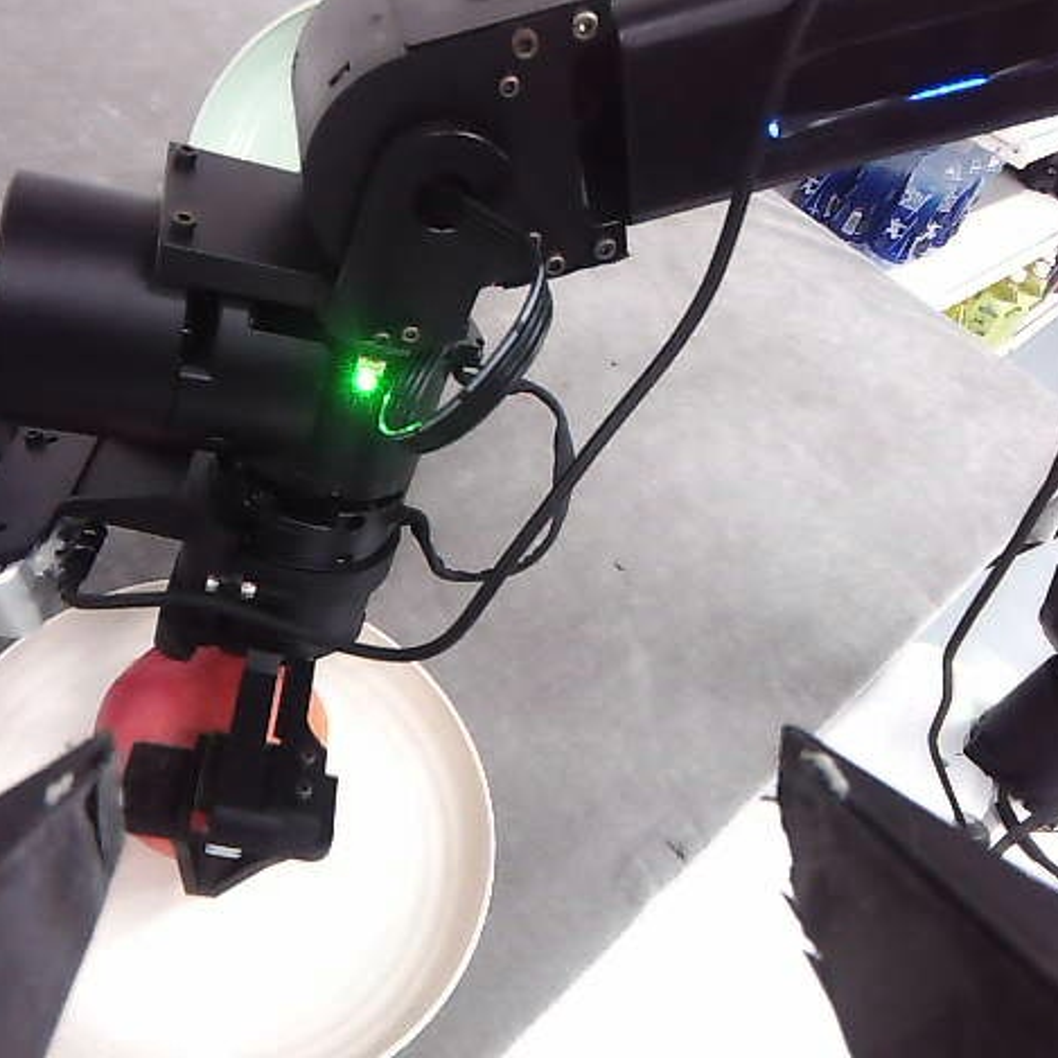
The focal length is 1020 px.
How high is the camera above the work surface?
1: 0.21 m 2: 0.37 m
2
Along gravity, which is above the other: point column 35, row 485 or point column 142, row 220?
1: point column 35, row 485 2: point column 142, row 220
2
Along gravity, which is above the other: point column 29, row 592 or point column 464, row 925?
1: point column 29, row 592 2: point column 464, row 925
1
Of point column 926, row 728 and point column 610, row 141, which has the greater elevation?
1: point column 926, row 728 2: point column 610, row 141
2
